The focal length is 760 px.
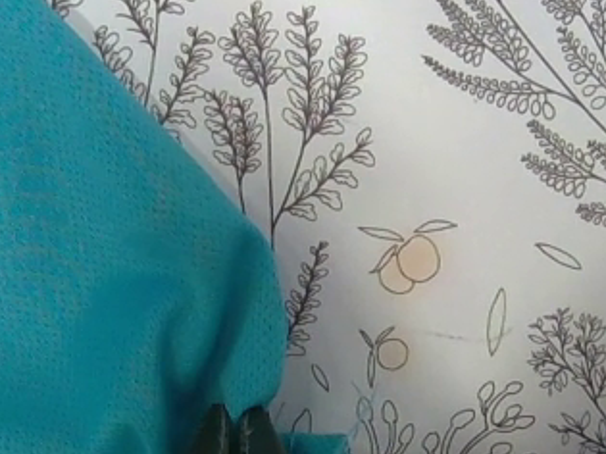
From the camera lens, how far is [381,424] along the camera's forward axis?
0.523 feet

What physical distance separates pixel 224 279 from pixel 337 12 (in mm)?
56

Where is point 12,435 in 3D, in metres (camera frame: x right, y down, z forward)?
(-0.058, 0.042, 0.144)

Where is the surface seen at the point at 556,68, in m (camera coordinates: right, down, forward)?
(0.050, -0.031, 0.160)

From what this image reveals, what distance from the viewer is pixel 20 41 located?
0.144 metres

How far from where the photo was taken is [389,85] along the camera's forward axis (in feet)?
0.511

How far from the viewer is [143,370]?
0.147 m

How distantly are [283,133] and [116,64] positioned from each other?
0.035 m

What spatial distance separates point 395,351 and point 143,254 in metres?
0.056

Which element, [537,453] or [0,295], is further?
[537,453]

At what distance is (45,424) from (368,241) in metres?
0.075

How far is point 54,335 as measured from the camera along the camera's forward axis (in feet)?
0.476

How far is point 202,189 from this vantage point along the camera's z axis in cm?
14.9

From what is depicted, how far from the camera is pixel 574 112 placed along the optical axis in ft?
0.526

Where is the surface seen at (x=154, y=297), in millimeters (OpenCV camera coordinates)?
(-30, 14, 149)

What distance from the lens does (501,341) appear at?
0.529 ft

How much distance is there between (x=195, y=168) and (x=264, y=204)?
0.016m

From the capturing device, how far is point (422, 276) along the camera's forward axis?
159 millimetres

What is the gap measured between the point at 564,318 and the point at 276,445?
0.250ft
